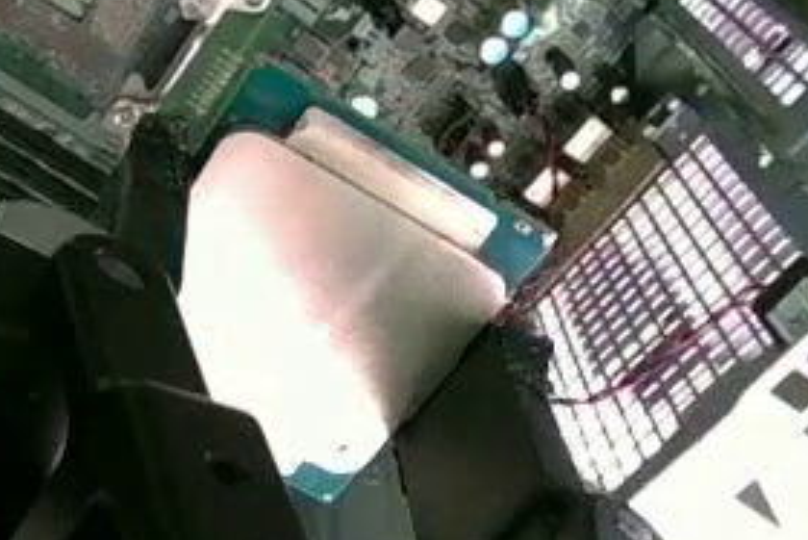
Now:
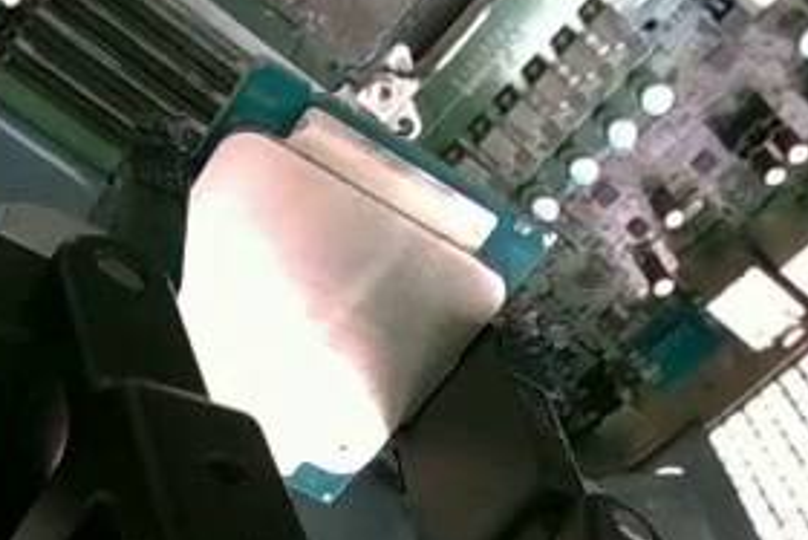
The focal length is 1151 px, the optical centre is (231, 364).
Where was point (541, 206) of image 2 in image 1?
hidden
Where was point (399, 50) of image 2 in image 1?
[133, 79]
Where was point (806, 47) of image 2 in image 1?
[486, 54]
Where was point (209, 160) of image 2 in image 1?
on the gripper
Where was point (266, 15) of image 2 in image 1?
[15, 57]
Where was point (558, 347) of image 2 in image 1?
hidden
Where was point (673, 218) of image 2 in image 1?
hidden
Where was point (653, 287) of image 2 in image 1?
hidden
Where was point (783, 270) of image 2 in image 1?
hidden
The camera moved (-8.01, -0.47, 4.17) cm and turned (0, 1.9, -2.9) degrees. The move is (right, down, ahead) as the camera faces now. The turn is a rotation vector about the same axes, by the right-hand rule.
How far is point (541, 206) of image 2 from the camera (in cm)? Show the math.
Same point in image 1: hidden, so can't triangulate
Depth by eye ~ 31.6 cm
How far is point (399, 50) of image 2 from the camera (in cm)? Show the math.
Same point in image 1: (133, 79)
Lens distortion: small
Corrected for the turn = (133, 79) rotated by (0, -1.9, 2.9) degrees = (109, 73)
Shift in x = 109 - 399 = -290 px
Pixels from centre = 109 - 231 = -122 px
Depth = (focal length * move right - pixels from centre * move ahead) / shift = (1151 * (-8.01) - (-122) * 4.17) / (-290) = (-9219.51 - (-508.74)) / (-290) = -8710.77 / (-290) = 30.0 cm
